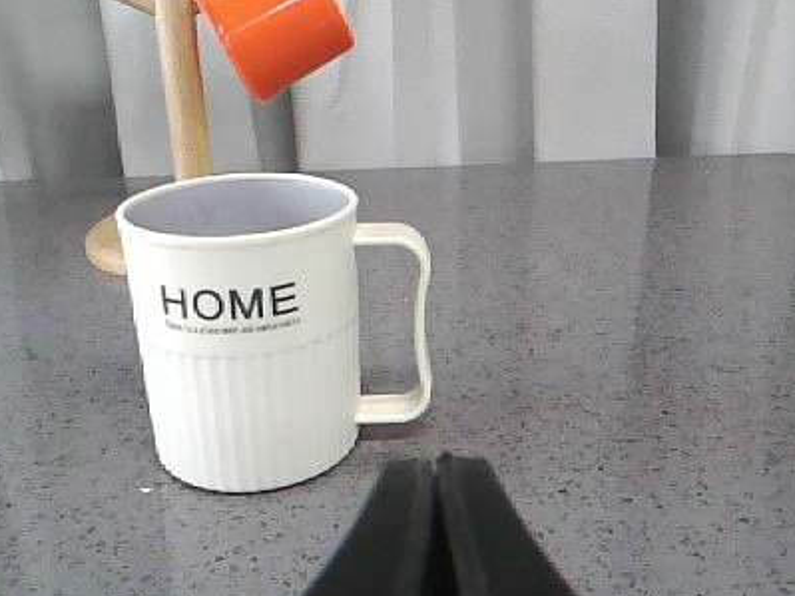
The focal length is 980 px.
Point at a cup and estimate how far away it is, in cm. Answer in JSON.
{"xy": [240, 258], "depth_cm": 30.8}
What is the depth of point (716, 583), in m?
0.299
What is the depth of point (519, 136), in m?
0.768
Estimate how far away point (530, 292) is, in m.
0.515
